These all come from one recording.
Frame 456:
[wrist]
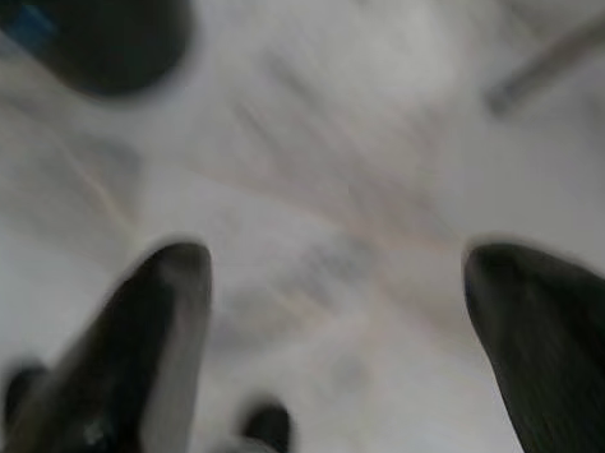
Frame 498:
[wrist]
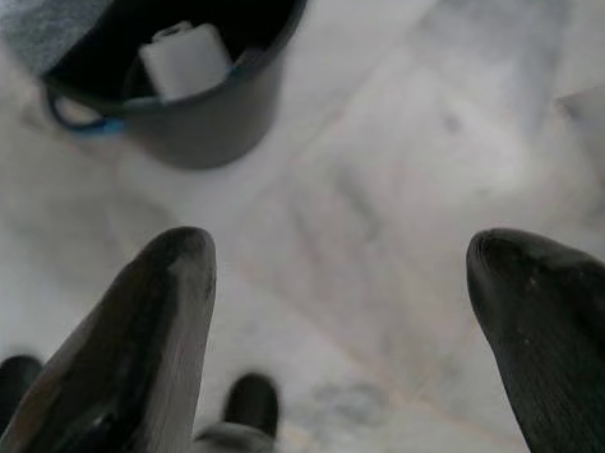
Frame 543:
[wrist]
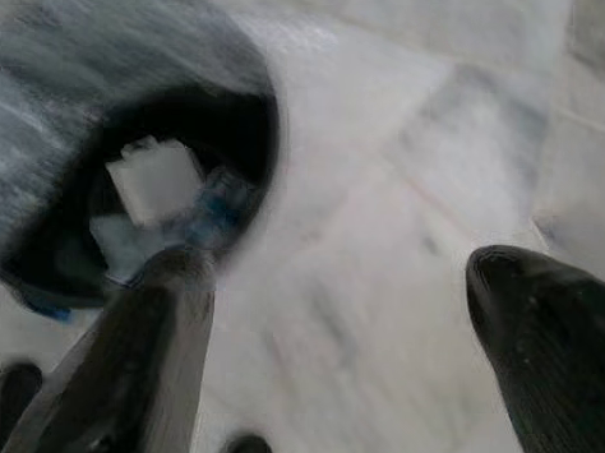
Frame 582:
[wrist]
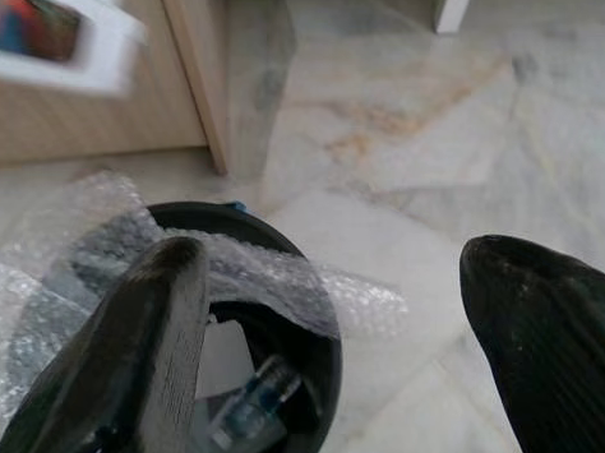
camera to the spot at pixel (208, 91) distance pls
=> 65.3 centimetres
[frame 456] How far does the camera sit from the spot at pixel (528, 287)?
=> 7.9 centimetres
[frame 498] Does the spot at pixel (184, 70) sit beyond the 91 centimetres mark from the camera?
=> no
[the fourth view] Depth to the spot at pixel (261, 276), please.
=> 44.0 centimetres
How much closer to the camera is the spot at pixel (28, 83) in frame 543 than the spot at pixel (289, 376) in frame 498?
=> 23.5 centimetres
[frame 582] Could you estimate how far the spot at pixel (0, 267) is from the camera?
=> 41.0 centimetres
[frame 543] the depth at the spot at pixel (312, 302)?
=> 67.5 centimetres
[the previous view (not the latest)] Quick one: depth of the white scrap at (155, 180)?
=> 65.4 centimetres
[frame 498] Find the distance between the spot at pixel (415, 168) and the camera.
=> 71.4 centimetres
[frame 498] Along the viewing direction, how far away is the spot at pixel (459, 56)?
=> 74.4 centimetres
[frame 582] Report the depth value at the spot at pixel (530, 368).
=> 8.0 centimetres
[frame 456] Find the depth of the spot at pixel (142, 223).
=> 69.4 centimetres
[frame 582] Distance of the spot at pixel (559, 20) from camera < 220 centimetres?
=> yes
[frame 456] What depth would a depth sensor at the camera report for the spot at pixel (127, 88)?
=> 70.7 centimetres
